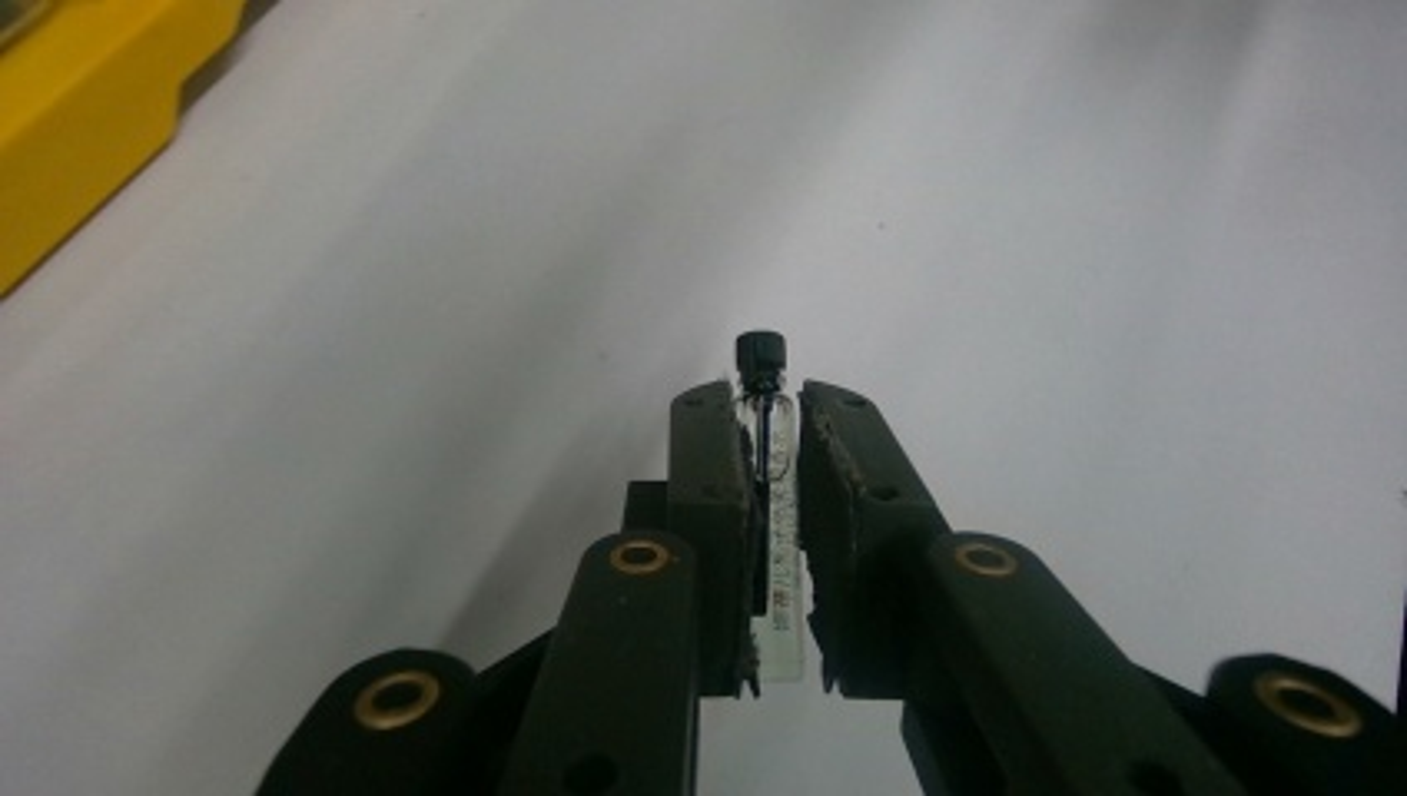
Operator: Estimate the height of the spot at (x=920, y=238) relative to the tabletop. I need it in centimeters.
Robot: 0.0 cm.
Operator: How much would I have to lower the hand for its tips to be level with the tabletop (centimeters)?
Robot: 3.5 cm.
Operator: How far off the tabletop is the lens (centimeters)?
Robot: 14.2 cm.
